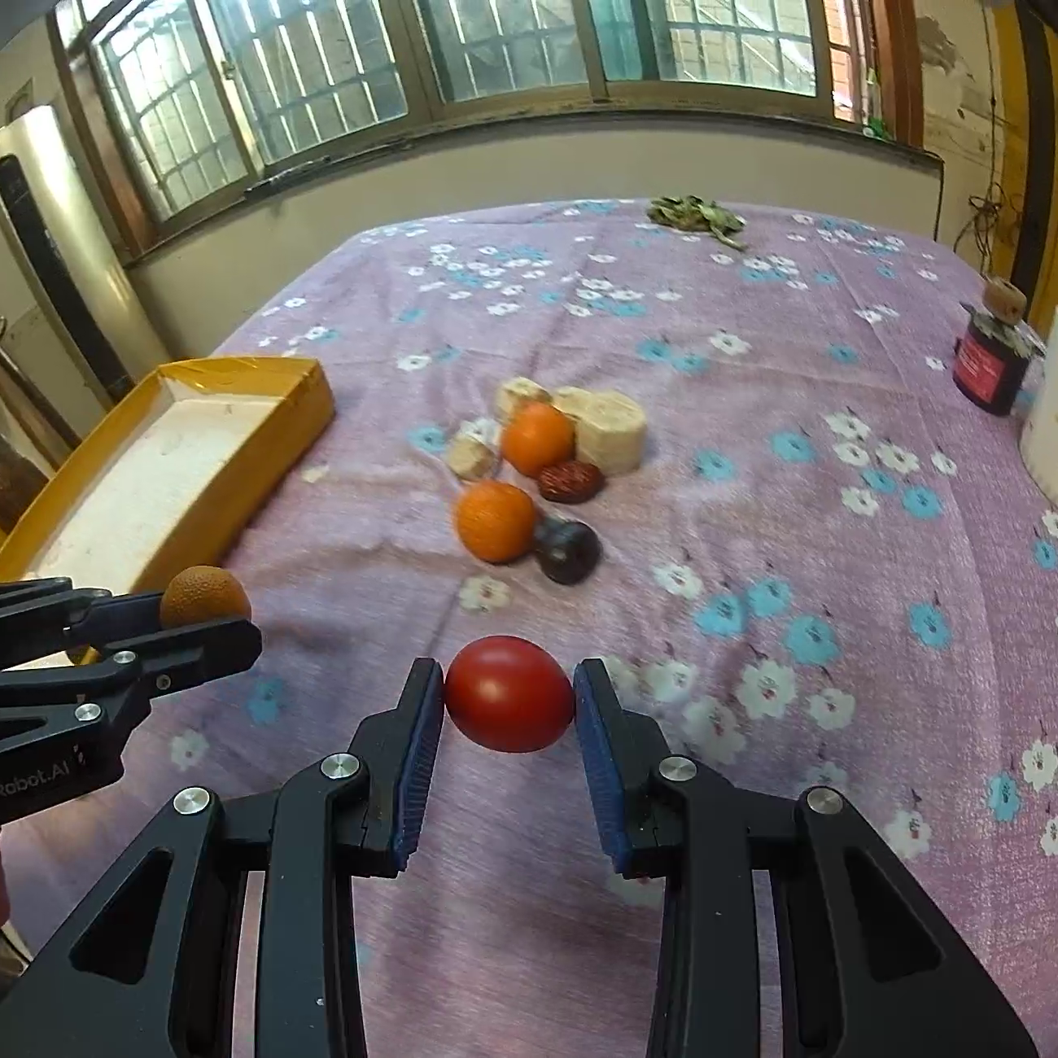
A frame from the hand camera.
Range to the red tomato? A rough figure will do.
=> about 11 centimetres
How wide is the dark fruit @ [567, 548] from the gripper's point of view? A rough figure will do.
=> about 3 centimetres
Distance from the dark fruit @ [567, 548] to the red tomato @ [508, 696]? A rough figure will do.
=> about 10 centimetres
